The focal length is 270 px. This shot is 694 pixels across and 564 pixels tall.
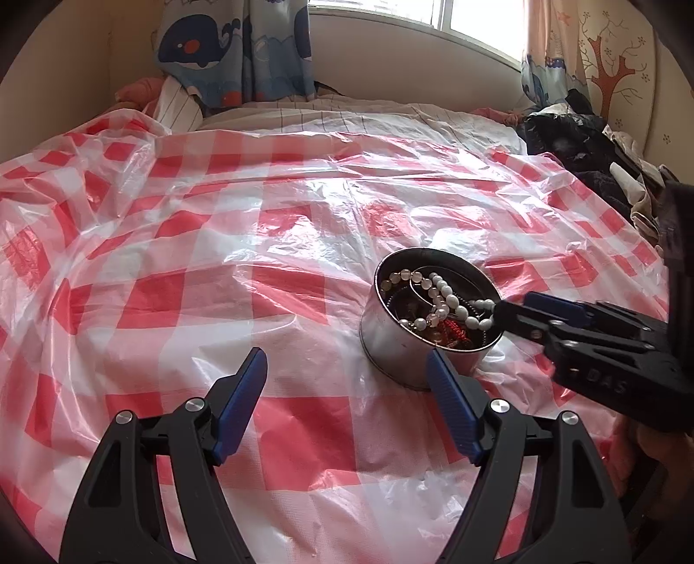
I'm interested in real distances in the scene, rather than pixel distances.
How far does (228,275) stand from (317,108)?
0.738 metres

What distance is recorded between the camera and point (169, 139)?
1.214ft

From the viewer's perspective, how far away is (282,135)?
0.423 m

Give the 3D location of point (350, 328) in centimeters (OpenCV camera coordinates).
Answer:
(0.4, 3.1, 18.2)

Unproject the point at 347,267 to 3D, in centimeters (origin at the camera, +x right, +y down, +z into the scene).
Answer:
(0.2, -1.4, 23.0)

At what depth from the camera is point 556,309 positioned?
148 mm

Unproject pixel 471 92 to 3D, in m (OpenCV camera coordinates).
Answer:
(0.582, -0.879, 0.895)

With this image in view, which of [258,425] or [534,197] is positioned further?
[534,197]

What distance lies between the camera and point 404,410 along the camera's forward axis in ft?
0.489

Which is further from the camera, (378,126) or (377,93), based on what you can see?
(377,93)

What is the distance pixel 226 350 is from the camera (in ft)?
0.470

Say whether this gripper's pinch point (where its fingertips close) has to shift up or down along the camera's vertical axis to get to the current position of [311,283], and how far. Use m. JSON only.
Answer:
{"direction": "up", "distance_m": 0.035}

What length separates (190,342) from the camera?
0.143 m

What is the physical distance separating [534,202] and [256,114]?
0.694 meters

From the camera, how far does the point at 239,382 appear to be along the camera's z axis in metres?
0.086

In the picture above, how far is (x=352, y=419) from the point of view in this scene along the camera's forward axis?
0.445ft

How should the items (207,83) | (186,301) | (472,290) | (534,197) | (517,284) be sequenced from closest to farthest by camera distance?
(186,301), (472,290), (517,284), (534,197), (207,83)

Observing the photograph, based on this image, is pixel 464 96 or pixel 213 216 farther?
pixel 464 96

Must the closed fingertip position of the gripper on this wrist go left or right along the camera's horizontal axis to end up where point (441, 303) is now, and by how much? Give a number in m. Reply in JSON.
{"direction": "right", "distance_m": 0.063}

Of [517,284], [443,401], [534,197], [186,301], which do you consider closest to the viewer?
[443,401]

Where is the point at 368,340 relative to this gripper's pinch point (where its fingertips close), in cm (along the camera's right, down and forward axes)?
(1.5, 0.3, 4.3)

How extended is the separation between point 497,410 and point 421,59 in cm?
122.7

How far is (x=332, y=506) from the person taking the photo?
0.326 ft

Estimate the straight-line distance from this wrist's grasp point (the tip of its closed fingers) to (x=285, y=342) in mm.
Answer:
42

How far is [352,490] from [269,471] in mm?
44

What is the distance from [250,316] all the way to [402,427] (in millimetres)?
118

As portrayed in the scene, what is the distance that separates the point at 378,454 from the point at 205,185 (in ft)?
1.272
